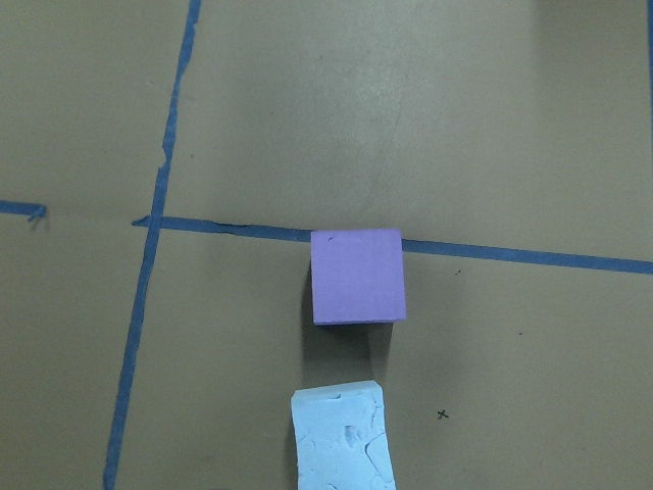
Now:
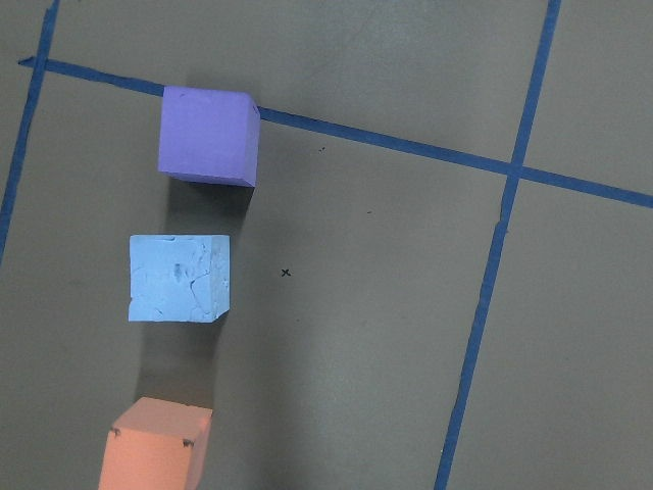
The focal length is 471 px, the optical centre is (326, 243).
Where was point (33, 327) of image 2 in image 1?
out of view
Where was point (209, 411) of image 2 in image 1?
out of view
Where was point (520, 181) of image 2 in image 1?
out of view
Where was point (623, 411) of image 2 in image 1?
out of view
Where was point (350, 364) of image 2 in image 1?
out of view
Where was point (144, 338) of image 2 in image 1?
out of view
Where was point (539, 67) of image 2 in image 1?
out of view
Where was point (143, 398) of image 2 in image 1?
out of view
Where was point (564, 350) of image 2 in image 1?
out of view
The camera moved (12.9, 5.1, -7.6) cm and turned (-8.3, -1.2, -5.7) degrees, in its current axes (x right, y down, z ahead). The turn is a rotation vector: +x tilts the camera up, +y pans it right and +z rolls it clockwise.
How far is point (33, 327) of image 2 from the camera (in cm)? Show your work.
In image 1: out of view, so can't triangulate
Estimated depth ≈ 38.9 cm
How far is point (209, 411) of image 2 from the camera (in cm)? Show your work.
In image 1: out of view, so can't triangulate
Estimated depth ≈ 38.7 cm
